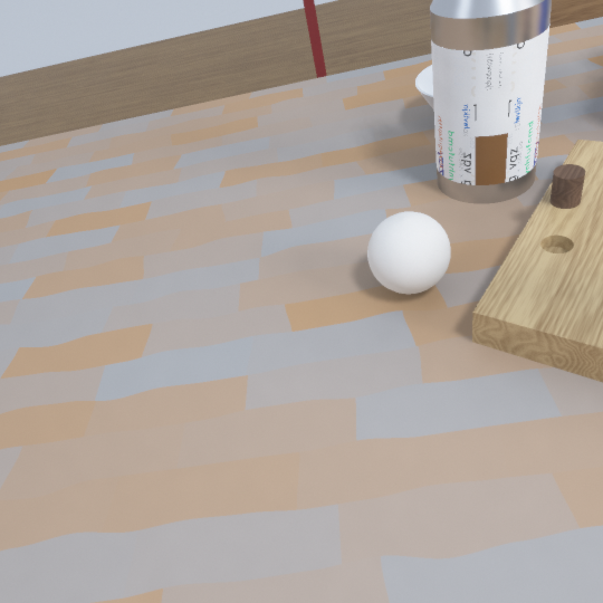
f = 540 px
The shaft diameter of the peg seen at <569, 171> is 1.7 centimeters.
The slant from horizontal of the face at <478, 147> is 90 degrees.
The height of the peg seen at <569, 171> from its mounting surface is 2.0 centimeters.
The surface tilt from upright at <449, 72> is 0 degrees.
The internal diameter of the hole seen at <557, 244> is 1.7 centimeters.
